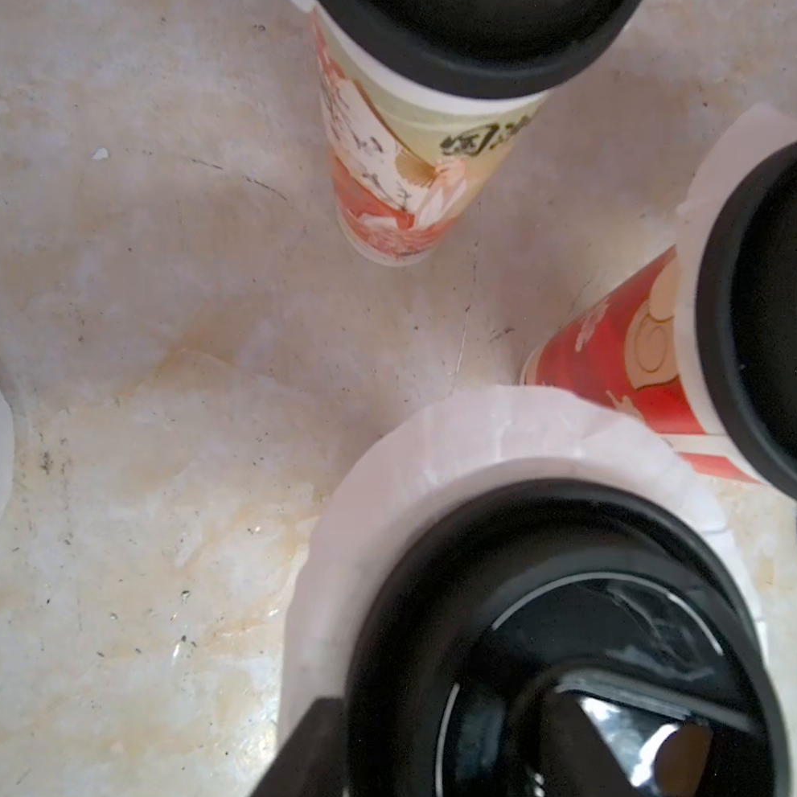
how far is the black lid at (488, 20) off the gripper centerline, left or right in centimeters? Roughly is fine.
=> Right by 1 cm
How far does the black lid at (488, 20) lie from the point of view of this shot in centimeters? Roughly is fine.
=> About 11 cm
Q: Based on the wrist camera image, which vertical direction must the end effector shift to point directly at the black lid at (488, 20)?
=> Up
